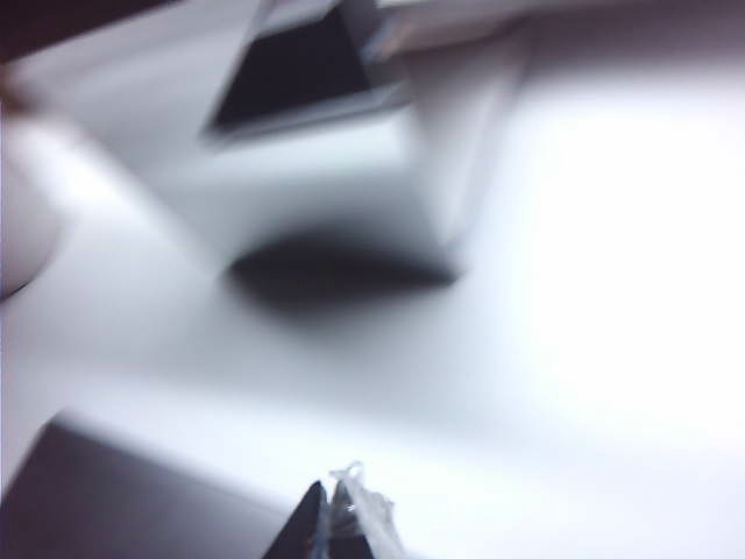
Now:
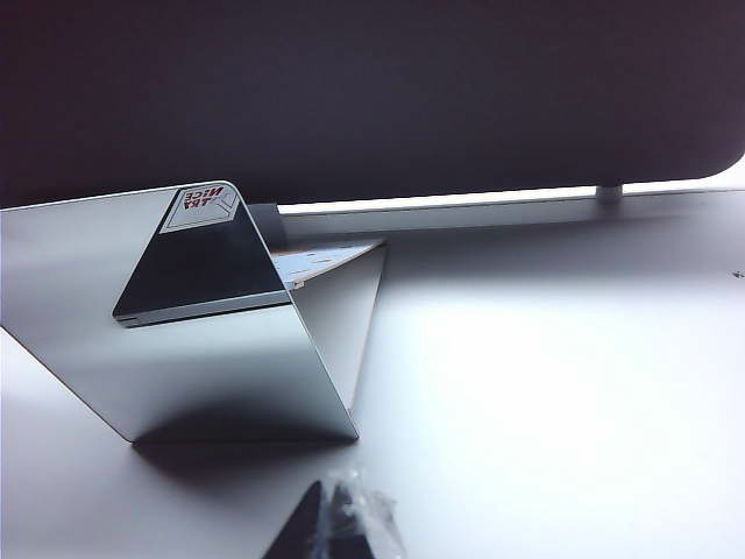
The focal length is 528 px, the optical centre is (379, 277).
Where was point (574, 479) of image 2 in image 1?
out of view
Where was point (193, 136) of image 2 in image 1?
out of view
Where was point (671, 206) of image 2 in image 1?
out of view
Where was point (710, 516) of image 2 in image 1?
out of view
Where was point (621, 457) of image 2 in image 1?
out of view
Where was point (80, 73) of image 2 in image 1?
out of view
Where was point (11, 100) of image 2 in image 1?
out of view
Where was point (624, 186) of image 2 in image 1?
out of view
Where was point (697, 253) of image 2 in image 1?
out of view
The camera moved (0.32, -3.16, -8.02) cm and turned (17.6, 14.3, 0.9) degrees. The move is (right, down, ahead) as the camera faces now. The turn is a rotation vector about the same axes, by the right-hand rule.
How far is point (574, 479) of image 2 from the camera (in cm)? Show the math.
Match in image 1: out of view, so can't triangulate
Estimated depth ≈ 34.3 cm
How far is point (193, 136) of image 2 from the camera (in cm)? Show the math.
Match in image 1: out of view, so can't triangulate
Estimated depth ≈ 51.9 cm
